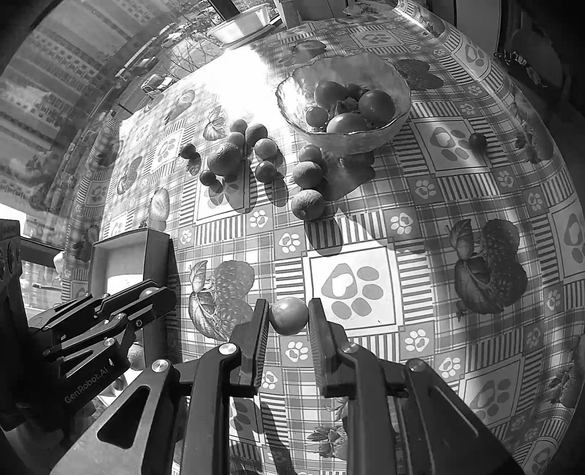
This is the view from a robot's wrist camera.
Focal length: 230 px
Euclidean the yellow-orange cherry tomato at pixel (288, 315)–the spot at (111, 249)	369 millimetres.
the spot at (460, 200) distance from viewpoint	147 millimetres.
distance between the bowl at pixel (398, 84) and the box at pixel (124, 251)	416 millimetres.
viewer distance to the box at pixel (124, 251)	287 millimetres.
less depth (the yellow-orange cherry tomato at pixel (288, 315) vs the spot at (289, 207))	The yellow-orange cherry tomato at pixel (288, 315).
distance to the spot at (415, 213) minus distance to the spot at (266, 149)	-50 millimetres.
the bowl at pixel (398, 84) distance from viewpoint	147 millimetres.
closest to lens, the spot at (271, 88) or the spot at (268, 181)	The spot at (268, 181).
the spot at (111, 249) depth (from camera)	308 millimetres.
